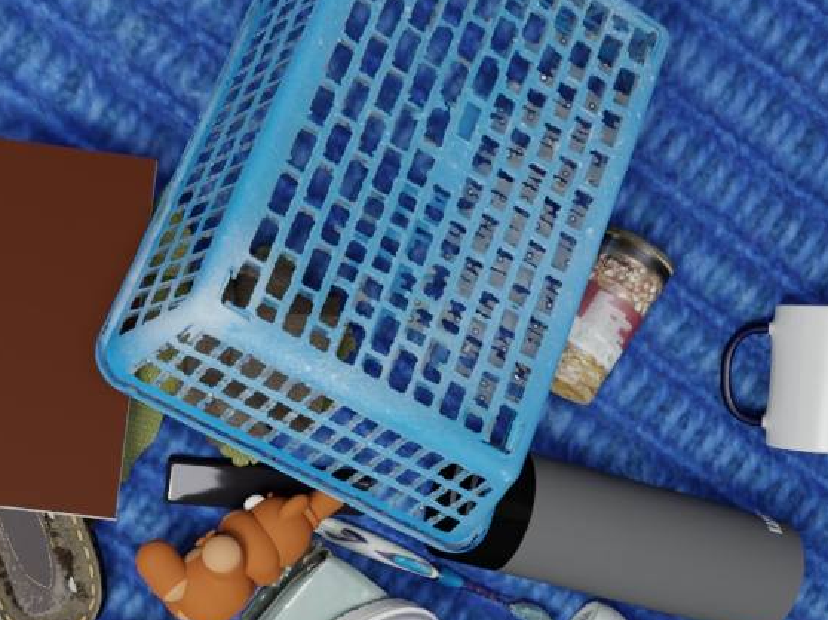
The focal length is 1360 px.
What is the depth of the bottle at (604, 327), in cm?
89.6
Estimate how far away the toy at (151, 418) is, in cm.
83.5
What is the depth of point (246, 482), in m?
0.878
